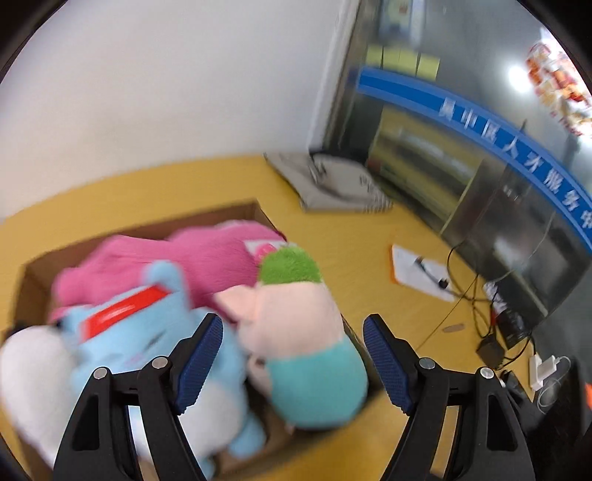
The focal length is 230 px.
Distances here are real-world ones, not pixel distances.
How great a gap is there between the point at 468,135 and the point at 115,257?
0.844m

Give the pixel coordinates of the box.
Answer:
(37, 266)

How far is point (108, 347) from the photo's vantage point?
0.366 ft

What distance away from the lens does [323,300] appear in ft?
0.636

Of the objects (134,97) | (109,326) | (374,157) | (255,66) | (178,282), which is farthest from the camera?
(374,157)

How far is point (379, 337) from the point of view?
8.6cm

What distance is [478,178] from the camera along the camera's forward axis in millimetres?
482

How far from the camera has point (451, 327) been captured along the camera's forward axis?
367 millimetres

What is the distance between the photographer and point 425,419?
42mm

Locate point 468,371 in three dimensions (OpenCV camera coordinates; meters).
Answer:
(0.333, 0.222, 0.291)

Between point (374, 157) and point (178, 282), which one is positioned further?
point (374, 157)

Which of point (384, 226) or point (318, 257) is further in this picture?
point (384, 226)

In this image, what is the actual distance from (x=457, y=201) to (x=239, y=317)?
28.23 inches

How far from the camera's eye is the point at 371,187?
665 millimetres

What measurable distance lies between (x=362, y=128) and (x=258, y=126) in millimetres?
421

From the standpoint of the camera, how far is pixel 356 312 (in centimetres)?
36.0

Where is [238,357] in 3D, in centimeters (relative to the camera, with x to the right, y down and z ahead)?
(-5.0, 9.6, 19.3)

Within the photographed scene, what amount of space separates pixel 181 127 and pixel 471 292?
0.969 meters
